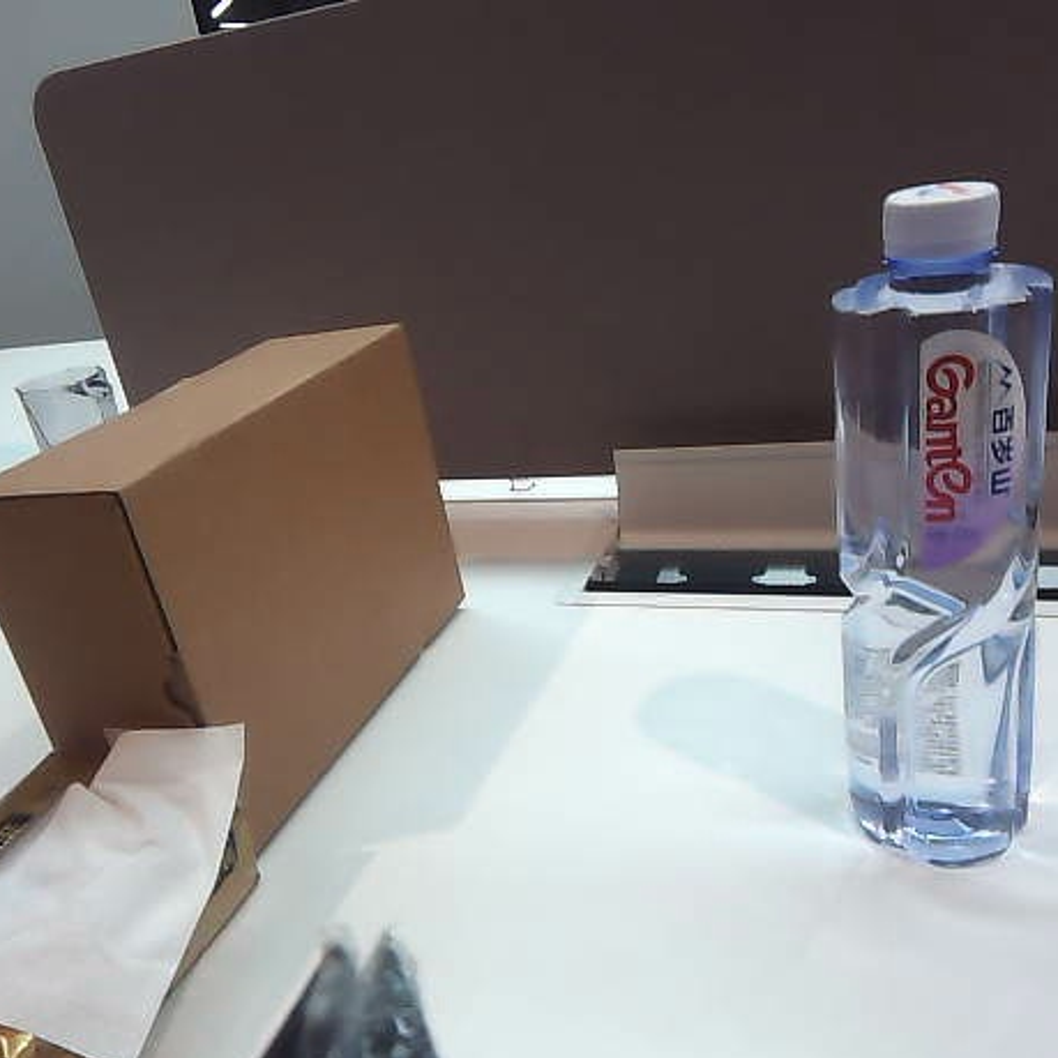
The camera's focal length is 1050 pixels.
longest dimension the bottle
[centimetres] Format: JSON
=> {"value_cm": 23.5}
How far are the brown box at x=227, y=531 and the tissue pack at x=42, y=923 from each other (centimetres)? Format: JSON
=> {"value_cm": 15.9}
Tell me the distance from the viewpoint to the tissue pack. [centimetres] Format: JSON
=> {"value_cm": 35.4}
